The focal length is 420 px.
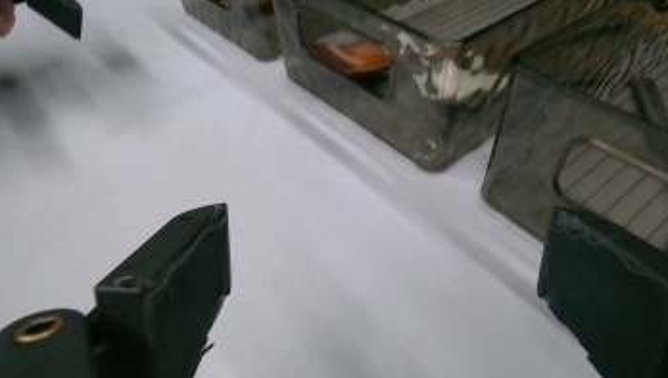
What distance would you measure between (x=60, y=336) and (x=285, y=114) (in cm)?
23.2

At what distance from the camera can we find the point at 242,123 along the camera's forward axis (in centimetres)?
27.7

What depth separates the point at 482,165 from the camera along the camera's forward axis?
0.230 m

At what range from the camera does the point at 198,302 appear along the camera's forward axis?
7.7cm

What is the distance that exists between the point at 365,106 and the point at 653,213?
0.156 meters

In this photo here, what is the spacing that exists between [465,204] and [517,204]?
27 millimetres

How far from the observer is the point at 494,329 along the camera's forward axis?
0.164 m

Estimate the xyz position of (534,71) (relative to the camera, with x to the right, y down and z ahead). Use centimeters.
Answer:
(7.4, -4.3, 15.2)

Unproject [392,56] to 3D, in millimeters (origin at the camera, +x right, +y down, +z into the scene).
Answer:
(29, -65, 204)

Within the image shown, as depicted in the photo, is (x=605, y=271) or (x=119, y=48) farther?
(x=119, y=48)

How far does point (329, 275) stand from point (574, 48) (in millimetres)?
153

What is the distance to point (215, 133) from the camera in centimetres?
27.2

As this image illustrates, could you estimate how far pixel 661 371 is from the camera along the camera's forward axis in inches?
2.48

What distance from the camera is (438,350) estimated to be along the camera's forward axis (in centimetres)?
16.1

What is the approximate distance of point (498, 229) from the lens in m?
0.198

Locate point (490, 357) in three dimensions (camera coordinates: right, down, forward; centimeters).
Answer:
(6.0, 6.5, 15.6)

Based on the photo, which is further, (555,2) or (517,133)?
(555,2)

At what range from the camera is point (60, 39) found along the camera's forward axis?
0.396 metres

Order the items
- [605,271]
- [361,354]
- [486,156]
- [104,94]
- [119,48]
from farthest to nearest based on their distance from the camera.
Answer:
1. [119,48]
2. [104,94]
3. [486,156]
4. [361,354]
5. [605,271]

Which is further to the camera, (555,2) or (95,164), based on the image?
(95,164)

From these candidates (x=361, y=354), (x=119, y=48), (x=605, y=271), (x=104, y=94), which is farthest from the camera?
(x=119, y=48)

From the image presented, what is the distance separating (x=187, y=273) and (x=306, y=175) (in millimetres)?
166
